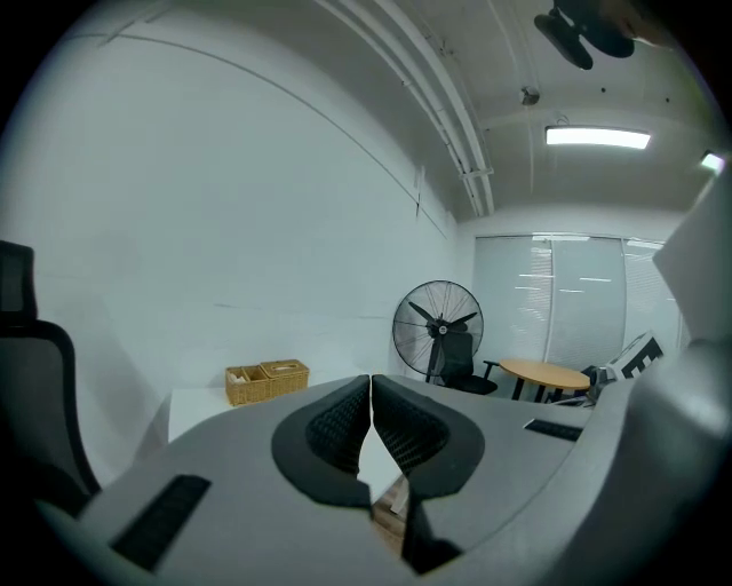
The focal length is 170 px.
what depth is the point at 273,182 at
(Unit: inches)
22.7 inches

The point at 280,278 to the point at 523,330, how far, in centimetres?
253.2 centimetres

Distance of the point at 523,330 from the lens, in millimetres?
1670 millimetres

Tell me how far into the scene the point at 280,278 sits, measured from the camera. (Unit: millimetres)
649 millimetres

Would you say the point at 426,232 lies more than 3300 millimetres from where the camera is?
no

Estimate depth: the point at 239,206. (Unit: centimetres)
50.1 centimetres

